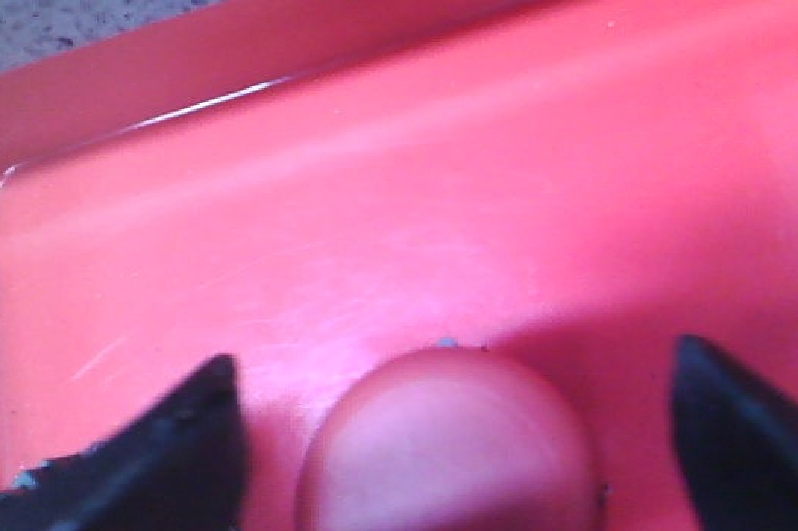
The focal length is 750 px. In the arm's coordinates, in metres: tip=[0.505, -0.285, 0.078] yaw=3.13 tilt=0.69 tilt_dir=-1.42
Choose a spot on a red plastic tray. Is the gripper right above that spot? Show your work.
Red plastic tray: at (642, 157)
Spot straight below the gripper: (469, 404)
Gap right in the picture ≈ 0.035 m
Gap up in the picture ≈ 0.056 m
Picture right, in the arm's axes = (cos(yaw), sin(yaw)) = (cos(3.13), sin(3.13)) = (-1.000, 0.012)
Picture up, in the arm's axes = (-sin(yaw), cos(yaw)) = (-0.012, -1.000)
Move = gap right × picture right + gap up × picture up = 0.035 × (-1.000, 0.012) + 0.056 × (-0.012, -1.000) = (-0.036, -0.056) m
New position = tip + move = (0.505, -0.285) + (-0.036, -0.056) = (0.469, -0.341) m
Distance to move = √((-0.036)² + (-0.056)²) = 0.067 m
Lined up (within 0.02 m)? 0.067 ≥ 0.02, so no
